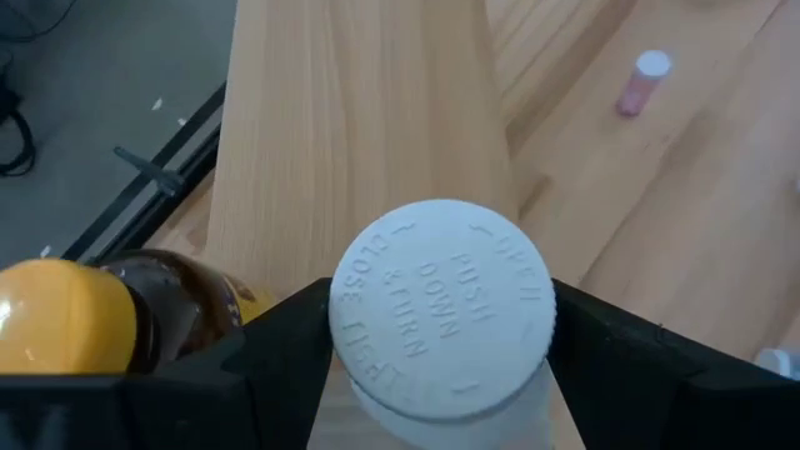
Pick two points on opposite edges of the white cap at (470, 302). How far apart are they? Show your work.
True span ≈ 4.9 cm
Opposite edges: (336, 347), (547, 277)
Span in pixels = √((547 − 336)² + (347 − 277)²) = 222 px
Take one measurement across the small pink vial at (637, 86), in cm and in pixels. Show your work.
True span ≈ 6.5 cm
Opposite edges: (619, 113), (663, 51)
Span in pixels = √((663 − 619)² + (113 − 51)²) = 76 px
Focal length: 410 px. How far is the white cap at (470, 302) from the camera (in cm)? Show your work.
Distance from the camera = focal length × true span / span in pixels = 410 × 4.9 / 222 = 9.0 cm
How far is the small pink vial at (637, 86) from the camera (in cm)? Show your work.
Distance from the camera = focal length × true span / span in pixels = 410 × 6.5 / 76 = 35.1 cm
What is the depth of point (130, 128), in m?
1.630
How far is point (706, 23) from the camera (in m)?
0.405
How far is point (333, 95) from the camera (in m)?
0.278
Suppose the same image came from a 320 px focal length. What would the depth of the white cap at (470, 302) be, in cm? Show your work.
Distance from the camera = focal length × true span / span in pixels = 320 × 4.9 / 222 = 7.1 cm
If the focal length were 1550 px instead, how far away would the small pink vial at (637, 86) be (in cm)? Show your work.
Distance from the camera = focal length × true span / span in pixels = 1550 × 6.5 / 76 = 132.6 cm
